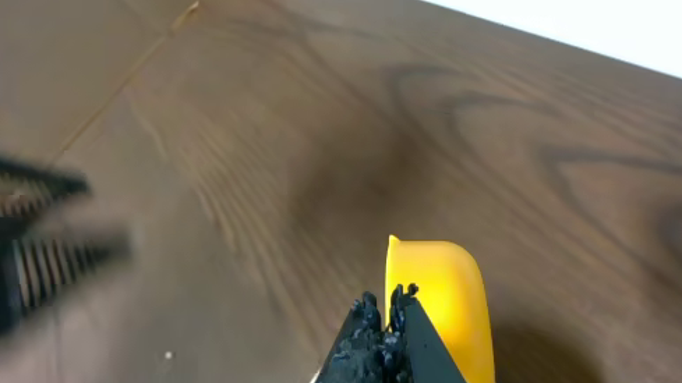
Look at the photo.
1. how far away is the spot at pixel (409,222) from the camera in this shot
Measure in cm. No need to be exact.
39
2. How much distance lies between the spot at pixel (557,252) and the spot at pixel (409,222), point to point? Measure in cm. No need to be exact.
12
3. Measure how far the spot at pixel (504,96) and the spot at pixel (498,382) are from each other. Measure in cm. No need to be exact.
24
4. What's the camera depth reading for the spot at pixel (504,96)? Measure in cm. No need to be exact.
40
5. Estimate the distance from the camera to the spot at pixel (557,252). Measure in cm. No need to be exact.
31
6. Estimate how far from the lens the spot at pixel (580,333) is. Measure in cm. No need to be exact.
28
